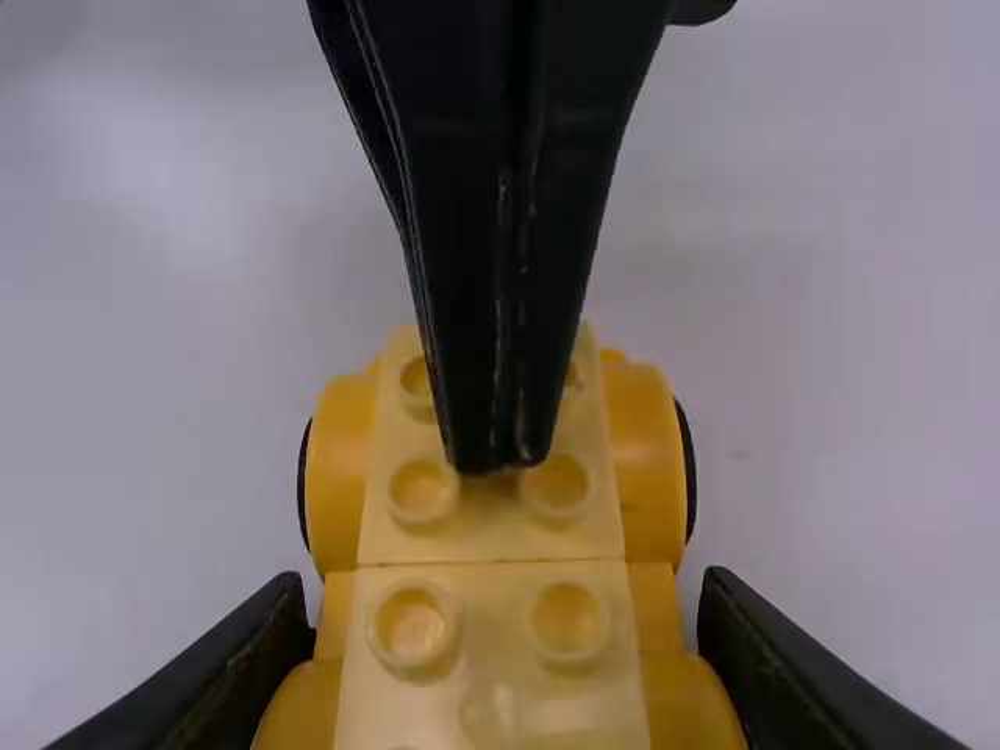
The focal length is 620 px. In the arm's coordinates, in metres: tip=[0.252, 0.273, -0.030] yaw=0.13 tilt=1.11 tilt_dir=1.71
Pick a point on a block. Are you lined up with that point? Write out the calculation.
Block: at (508, 655)
Spot straight below the gripper: (506, 606)
Gap right in the image ~ 0.000 m
Gap up in the image ~ -0.013 m
Image right, in the arm's axes = (cos(yaw), sin(yaw)) = (cos(0.13), sin(0.13)) = (0.992, 0.130)
Image up, in the arm's axes = (-sin(yaw), cos(yaw)) = (-0.130, 0.992)
Move = gap right * image right + gap up * image up = 0.000 * (0.992, 0.130) + (-0.013) * (-0.130, 0.992) = (0.002, -0.013) m
New position = tip + move = (0.252, 0.273) + (0.002, -0.013) = (0.254, 0.260) m
Distance to move = sqrt(0.002**2 + (-0.013)**2) = 0.013 m
Lined up (within 0.02 m)? 0.013 < 0.02, so yes
